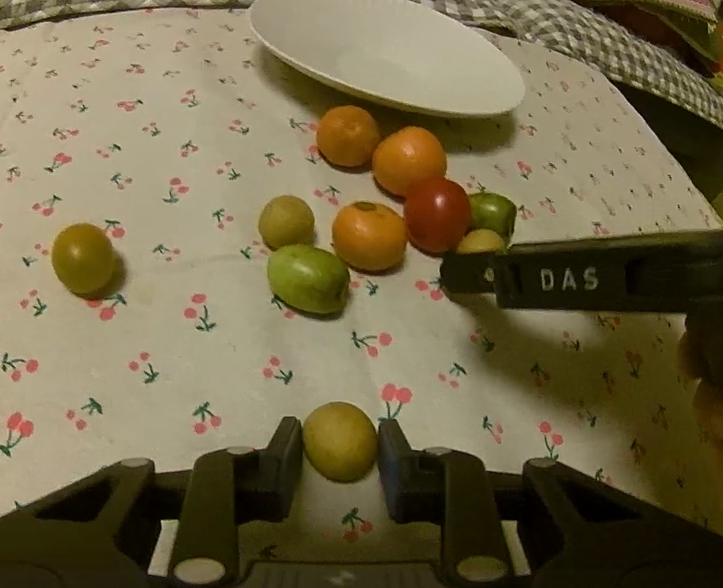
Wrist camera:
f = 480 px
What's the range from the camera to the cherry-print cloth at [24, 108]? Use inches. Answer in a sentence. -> The distance between the camera and the cherry-print cloth at [24, 108] comes out to 9.7 inches.
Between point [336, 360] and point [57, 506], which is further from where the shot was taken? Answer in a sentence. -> Given point [57, 506] and point [336, 360], the farther one from the lens is point [336, 360].
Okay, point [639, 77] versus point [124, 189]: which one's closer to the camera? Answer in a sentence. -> Between point [639, 77] and point [124, 189], the one more in the foreground is point [124, 189].
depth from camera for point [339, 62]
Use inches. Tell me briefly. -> The distance between the lens and point [339, 62] is 13.7 inches.
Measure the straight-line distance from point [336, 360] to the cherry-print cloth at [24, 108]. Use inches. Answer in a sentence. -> The real-world distance between point [336, 360] and the cherry-print cloth at [24, 108] is approximately 10.5 inches.
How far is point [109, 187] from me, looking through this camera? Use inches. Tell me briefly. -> Point [109, 187] appears at a camera distance of 8.9 inches.
